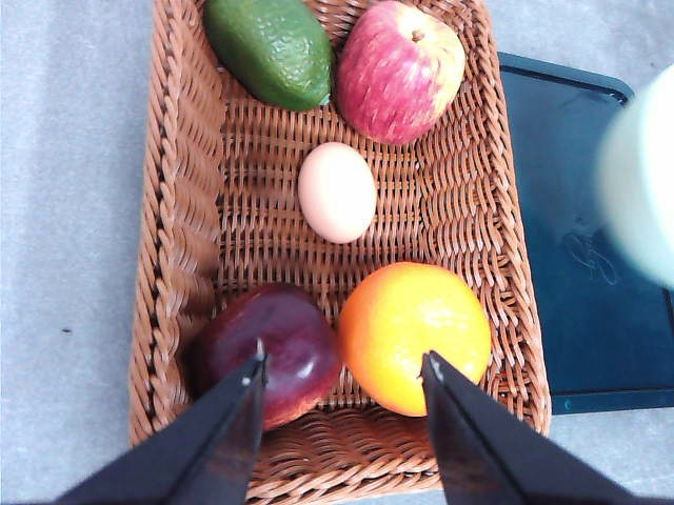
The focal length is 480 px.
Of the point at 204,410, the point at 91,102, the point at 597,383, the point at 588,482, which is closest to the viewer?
the point at 588,482

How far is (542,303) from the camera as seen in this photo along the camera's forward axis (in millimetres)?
337

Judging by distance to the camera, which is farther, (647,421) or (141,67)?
(647,421)

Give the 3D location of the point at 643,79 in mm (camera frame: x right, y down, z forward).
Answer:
(272, -160, 445)

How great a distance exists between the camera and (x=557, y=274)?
349 millimetres

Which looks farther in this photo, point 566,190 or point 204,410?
point 566,190

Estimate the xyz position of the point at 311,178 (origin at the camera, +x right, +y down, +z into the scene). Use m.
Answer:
(-0.022, -0.040, 0.261)

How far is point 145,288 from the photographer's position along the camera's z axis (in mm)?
197

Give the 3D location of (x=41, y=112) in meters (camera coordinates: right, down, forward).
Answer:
(-0.170, -0.077, 0.265)

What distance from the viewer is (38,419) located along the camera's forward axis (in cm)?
22.7

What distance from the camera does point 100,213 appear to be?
0.261 metres

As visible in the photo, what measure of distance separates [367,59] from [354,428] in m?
0.194

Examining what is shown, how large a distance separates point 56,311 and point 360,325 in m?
0.153

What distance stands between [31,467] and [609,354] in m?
0.356

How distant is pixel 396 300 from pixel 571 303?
179 mm

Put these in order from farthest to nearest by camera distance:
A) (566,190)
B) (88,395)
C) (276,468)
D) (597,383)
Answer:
1. (566,190)
2. (597,383)
3. (88,395)
4. (276,468)

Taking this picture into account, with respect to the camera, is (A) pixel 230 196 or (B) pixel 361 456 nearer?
(B) pixel 361 456

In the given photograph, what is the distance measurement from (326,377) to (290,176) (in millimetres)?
131

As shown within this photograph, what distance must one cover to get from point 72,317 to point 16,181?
0.078 m

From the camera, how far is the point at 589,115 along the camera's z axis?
15.85 inches

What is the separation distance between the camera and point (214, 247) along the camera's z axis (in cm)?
25.9

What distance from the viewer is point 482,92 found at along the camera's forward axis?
294 millimetres

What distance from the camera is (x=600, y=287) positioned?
0.358 metres
